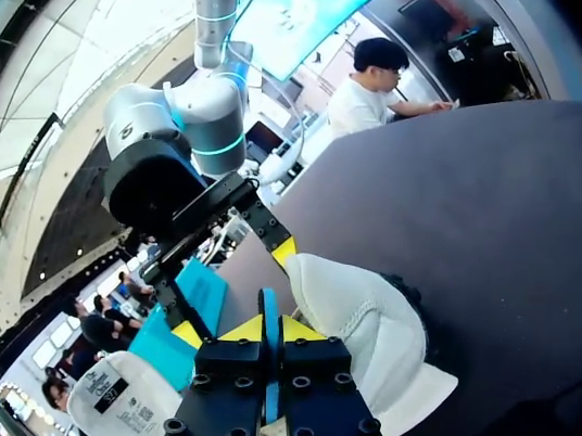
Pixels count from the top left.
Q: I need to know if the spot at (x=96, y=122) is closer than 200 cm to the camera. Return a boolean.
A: false
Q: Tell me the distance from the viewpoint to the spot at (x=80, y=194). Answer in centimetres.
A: about 426 cm
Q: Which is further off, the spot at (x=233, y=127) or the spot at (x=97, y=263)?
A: the spot at (x=97, y=263)
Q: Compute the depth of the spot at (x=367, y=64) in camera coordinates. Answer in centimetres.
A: about 80 cm
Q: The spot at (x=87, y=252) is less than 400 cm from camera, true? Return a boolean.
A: false
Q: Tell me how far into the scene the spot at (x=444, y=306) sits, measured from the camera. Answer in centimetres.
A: about 14 cm
